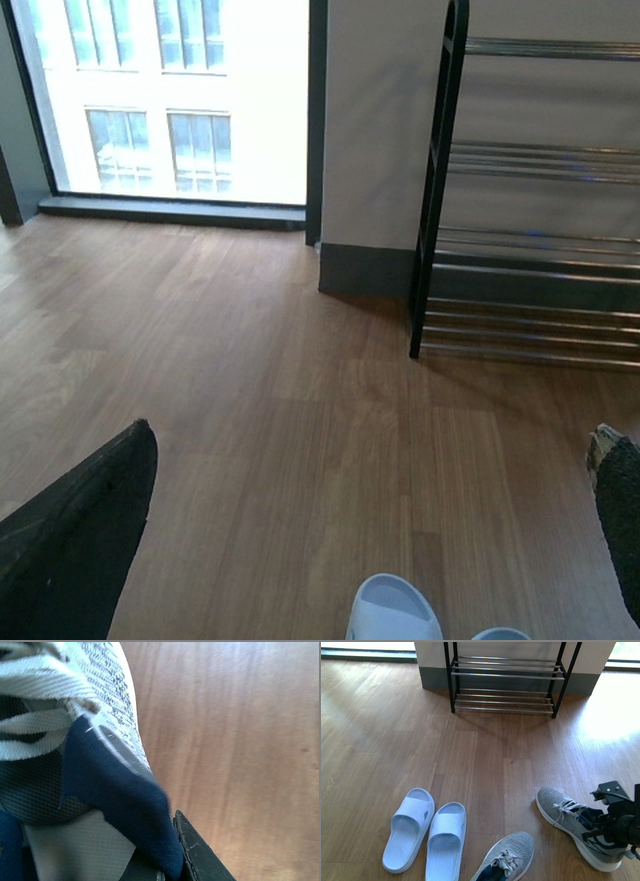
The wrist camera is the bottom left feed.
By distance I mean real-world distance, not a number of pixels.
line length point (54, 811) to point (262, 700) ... 17.8 centimeters.
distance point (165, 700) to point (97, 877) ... 13.1 centimeters.
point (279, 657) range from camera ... 22.1 centimeters.
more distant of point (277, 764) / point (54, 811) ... Point (277, 764).
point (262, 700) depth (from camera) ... 21.7 centimeters.
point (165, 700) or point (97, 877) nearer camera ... Point (97, 877).
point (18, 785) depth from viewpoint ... 12.4 centimeters.
